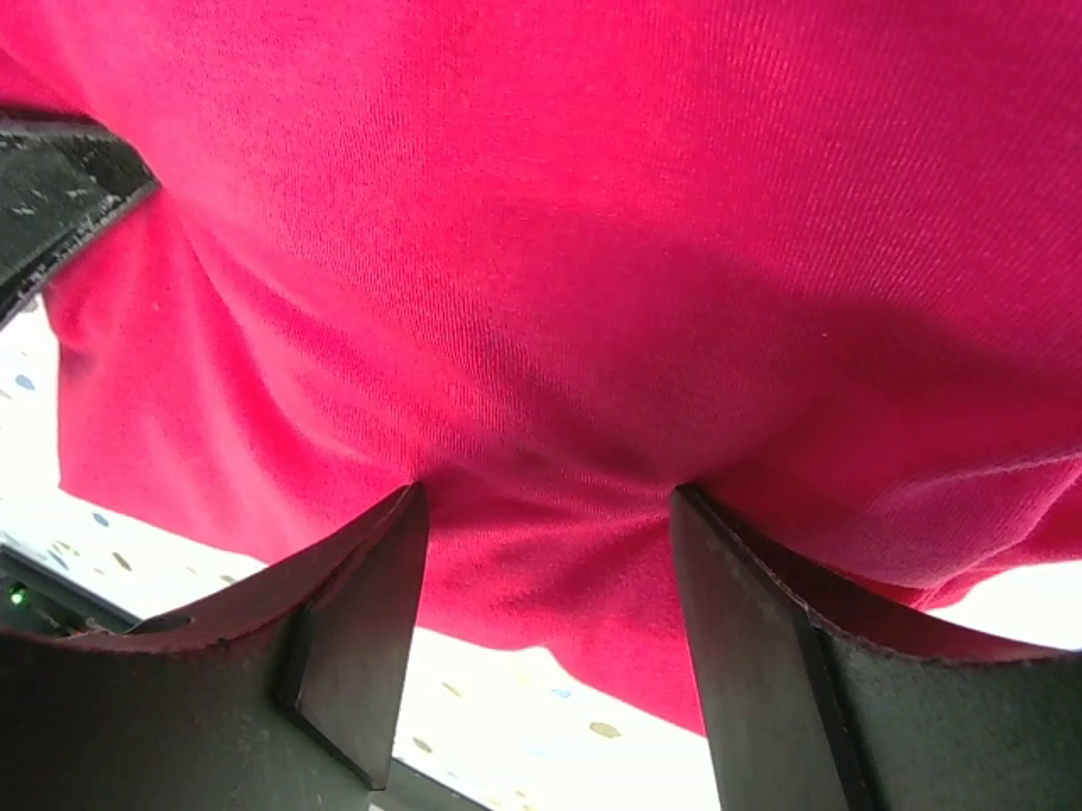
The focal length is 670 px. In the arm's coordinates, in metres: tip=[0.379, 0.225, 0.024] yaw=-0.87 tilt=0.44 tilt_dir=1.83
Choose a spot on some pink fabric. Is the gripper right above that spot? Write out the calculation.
Pink fabric: at (553, 261)
Spot straight below the gripper: (548, 495)
Offset right in the picture ≈ 0.003 m
Offset up in the picture ≈ 0.059 m
Picture right, in the arm's axes = (cos(yaw), sin(yaw)) = (cos(-0.87), sin(-0.87)) = (0.645, -0.764)
Picture up, in the arm's axes = (-sin(yaw), cos(yaw)) = (0.764, 0.645)
Move = offset right × picture right + offset up × picture up = 0.003 × (0.645, -0.764) + 0.059 × (0.764, 0.645) = (0.047, 0.036) m
New position = tip + move = (0.379, 0.225) + (0.047, 0.036) = (0.426, 0.261) m
Distance to move = √(0.047² + 0.036²) = 0.059 m
Lined up (within 0.02 m)? 0.059 ≥ 0.02, so no
